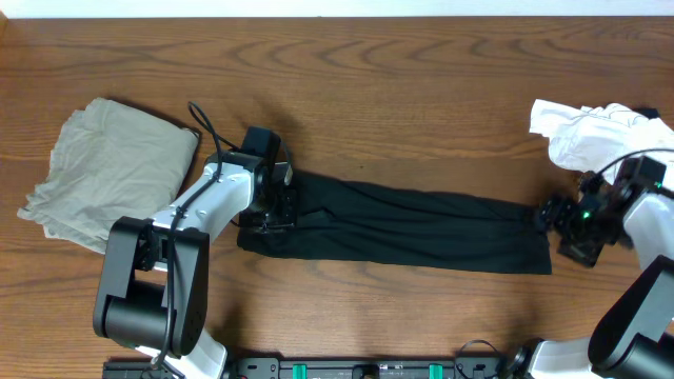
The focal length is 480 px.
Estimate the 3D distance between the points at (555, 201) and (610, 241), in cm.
11.6
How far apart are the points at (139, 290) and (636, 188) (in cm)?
61.6
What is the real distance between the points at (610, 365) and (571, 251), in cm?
36.9
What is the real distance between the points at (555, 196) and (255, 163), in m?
0.506
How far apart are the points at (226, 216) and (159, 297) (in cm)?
14.4
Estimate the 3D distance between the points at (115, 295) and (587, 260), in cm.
70.2
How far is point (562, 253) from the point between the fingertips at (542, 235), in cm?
4.5
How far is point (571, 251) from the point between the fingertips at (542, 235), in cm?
8.9
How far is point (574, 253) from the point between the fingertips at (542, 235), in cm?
9.1
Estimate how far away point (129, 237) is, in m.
0.465
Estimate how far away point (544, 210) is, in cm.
80.0
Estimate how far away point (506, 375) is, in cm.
73.1
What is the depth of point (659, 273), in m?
0.439
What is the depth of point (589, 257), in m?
0.780
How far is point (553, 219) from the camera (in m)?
0.776
